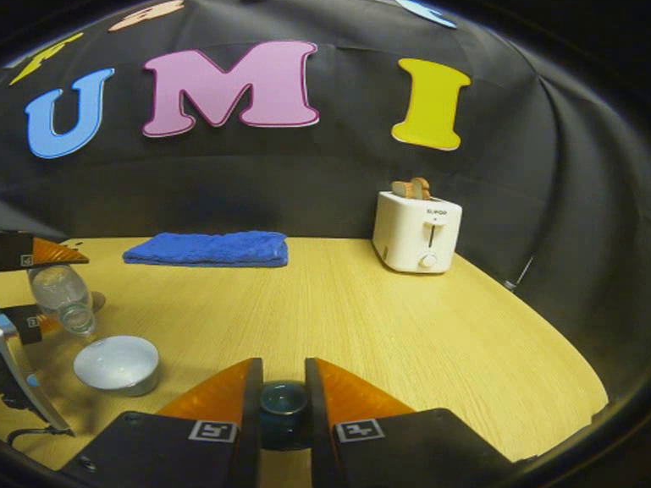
Prompt: Is the spot at pixel <305, 225> further away from the camera than the boxy white toaster at <418, 231>?
(A) Yes
(B) No
Response: A

Prompt: Estimate depth: the teacup lid at <284, 406>.
(A) 2.0 inches
(B) 3.6 inches
Response: B

Prompt: need distance the teacup lid at <284, 406> to the coaster at <98, 300>
(A) 14.4 inches
(B) 39.4 inches
(C) 23.8 inches
Response: A

Prompt: From this vantage point, how far off is the coaster at <98, 300>?
(A) 18.3 inches
(B) 10.3 inches
(C) 5.8 inches
Response: B

Prompt: Check whether the distance from the camera to the spot at pixel <229, 408> exceeds 1 inch.
(A) No
(B) Yes
Response: B

Prompt: Could you estimate how far the spot at pixel <352, 406> is from the camera?
(A) 6.2 inches
(B) 1.7 inches
(C) 3.3 inches
Response: C

Prompt: Estimate the true distance between the spot at pixel <305, 225> and the spot at pixel <453, 249>.
(A) 8.5 inches
(B) 20.4 inches
(C) 13.2 inches
Response: C

Prompt: Compare the depth of the spot at pixel <181, 409> and the spot at pixel <411, 134>; which is closer to the camera?
(A) the spot at pixel <181, 409>
(B) the spot at pixel <411, 134>
Response: A

